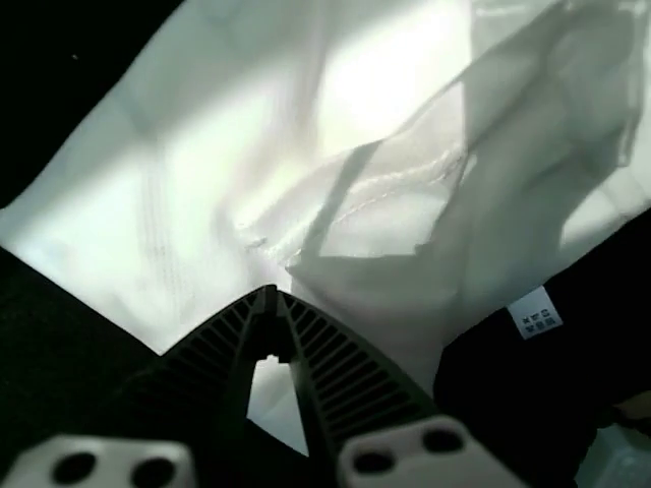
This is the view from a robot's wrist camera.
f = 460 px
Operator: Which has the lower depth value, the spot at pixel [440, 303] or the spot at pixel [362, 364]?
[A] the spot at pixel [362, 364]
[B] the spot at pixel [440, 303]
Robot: A
